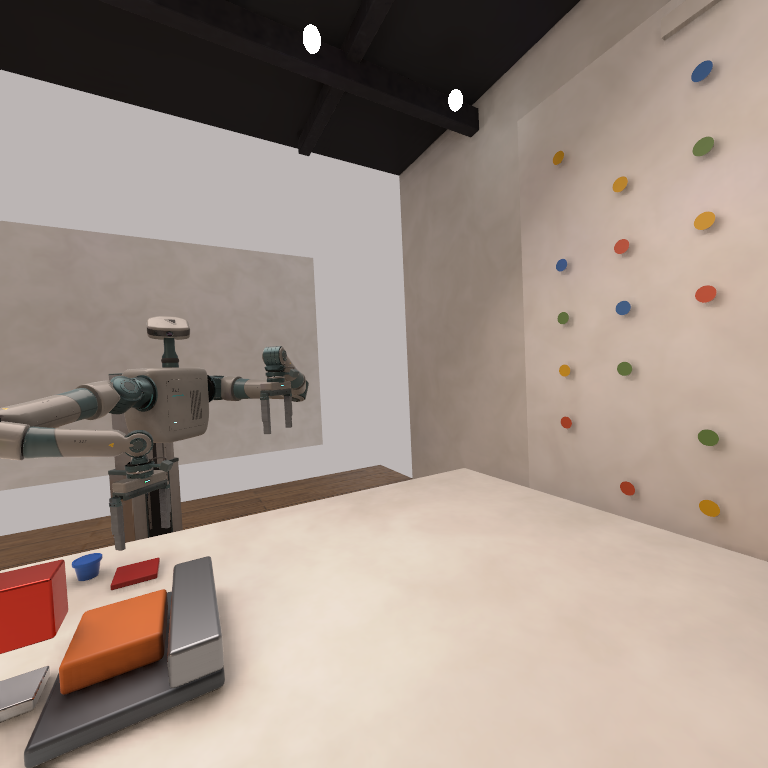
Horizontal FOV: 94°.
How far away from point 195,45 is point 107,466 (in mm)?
5190

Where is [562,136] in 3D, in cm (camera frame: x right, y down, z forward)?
(101.2, -140.3, 202.1)

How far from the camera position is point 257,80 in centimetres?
244.9

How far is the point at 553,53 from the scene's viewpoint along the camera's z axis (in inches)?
85.30

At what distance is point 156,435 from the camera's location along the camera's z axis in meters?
1.373

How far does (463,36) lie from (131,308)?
5.273m

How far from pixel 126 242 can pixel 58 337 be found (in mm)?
1617

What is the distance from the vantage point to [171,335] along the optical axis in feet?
4.687

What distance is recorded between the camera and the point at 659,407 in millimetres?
1679

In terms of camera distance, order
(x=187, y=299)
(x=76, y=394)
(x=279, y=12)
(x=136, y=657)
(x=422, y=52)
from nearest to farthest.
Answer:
(x=136, y=657), (x=76, y=394), (x=279, y=12), (x=422, y=52), (x=187, y=299)

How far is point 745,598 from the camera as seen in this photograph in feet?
2.490

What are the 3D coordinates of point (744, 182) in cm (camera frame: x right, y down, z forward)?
(140.3, -78.4, 138.7)

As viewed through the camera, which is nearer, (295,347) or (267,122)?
(267,122)

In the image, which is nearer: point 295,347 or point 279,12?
point 279,12

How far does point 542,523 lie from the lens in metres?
1.164

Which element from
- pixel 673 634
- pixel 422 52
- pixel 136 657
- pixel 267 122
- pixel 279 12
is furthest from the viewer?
pixel 267 122

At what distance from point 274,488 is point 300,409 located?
2436mm

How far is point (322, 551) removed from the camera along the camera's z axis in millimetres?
1045

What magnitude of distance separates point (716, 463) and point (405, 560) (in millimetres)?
1457

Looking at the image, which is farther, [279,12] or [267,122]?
[267,122]

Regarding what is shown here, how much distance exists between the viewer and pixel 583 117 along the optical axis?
1913 mm

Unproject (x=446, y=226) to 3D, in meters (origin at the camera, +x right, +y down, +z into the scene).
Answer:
(0.546, -1.376, 3.114)

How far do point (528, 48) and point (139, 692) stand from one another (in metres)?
3.431
